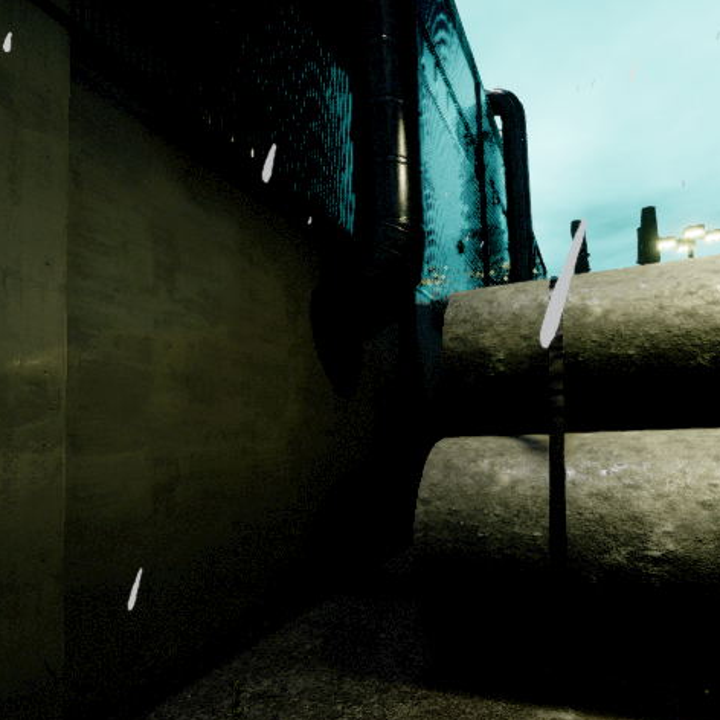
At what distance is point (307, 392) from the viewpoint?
6.62m

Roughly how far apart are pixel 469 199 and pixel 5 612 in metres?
16.2

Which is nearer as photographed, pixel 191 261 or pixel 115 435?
pixel 115 435

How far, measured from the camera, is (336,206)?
7.90m

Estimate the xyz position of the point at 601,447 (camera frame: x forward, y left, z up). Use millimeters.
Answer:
(3831, -2024, -733)

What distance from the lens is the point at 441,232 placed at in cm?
1314

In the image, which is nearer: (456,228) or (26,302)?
(26,302)

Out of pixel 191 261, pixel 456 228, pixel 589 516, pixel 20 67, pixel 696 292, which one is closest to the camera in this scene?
pixel 589 516

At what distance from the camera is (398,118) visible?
677cm

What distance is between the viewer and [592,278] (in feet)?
15.9

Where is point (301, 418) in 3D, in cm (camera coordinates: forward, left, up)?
(643, 73, -78)

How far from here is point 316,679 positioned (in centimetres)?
396

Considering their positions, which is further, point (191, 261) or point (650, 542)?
point (191, 261)

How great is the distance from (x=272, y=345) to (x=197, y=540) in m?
2.38

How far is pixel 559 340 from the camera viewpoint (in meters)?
4.44

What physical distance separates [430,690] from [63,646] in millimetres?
2645

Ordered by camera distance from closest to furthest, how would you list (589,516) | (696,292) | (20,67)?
1. (589,516)
2. (20,67)
3. (696,292)

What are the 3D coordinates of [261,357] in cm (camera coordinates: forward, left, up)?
(585, 111, 0)

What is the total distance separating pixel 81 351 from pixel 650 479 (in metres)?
4.39

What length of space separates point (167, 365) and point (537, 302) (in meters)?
3.60

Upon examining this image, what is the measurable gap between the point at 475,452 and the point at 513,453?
35 cm

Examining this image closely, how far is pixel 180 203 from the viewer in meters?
5.03

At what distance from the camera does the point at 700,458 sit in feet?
11.0
